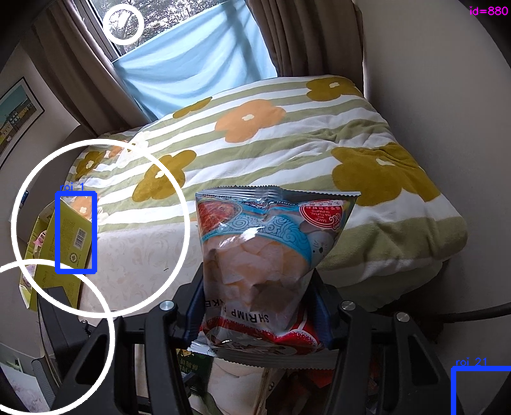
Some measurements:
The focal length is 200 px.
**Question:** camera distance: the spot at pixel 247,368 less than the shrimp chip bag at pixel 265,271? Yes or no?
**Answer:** no

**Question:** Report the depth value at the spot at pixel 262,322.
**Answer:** 8.3 centimetres

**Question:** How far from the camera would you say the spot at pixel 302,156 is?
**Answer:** 50.9 centimetres

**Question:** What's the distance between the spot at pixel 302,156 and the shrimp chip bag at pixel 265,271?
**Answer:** 48.5 centimetres

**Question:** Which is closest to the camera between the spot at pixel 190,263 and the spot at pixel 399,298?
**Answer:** the spot at pixel 190,263

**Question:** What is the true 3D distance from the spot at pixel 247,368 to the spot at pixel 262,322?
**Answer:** 11.4 centimetres

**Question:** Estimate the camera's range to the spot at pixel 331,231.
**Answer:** 8.7 centimetres

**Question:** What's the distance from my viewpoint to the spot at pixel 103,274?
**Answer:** 27.2 centimetres

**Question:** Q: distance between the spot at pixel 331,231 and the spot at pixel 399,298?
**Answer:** 51.7 centimetres

